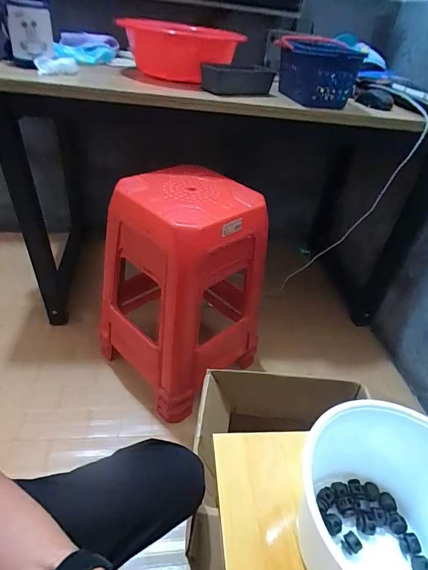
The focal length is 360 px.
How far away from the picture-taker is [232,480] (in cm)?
38.6

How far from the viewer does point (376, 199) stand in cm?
103.0

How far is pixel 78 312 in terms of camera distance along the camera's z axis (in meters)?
1.228

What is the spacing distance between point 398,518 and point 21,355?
1108 millimetres

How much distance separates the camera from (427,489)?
0.350m

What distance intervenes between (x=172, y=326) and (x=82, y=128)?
668 mm

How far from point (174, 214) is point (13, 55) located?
26.25 inches

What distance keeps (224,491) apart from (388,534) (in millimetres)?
167

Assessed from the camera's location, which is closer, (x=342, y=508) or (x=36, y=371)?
(x=342, y=508)

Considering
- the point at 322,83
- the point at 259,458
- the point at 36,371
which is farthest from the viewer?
the point at 36,371

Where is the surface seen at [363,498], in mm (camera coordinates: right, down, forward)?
(153, 219, 366)

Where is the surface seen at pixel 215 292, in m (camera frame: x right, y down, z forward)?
(0.006, 0.026, 1.189)

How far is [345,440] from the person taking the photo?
1.192 ft

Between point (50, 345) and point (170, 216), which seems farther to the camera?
point (50, 345)

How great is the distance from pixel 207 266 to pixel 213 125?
40.0 cm

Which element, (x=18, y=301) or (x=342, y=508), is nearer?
(x=342, y=508)

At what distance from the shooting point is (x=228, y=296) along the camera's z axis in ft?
3.906

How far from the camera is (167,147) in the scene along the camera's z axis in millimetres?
1091

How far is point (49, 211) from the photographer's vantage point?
1.507 meters

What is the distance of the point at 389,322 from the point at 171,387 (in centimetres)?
82.7

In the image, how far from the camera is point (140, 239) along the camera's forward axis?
80.2 cm

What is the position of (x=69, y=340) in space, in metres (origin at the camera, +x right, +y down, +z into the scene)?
(-0.472, 0.183, 1.170)

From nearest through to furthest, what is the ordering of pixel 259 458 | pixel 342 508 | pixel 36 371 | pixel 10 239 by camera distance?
pixel 342 508 → pixel 259 458 → pixel 36 371 → pixel 10 239
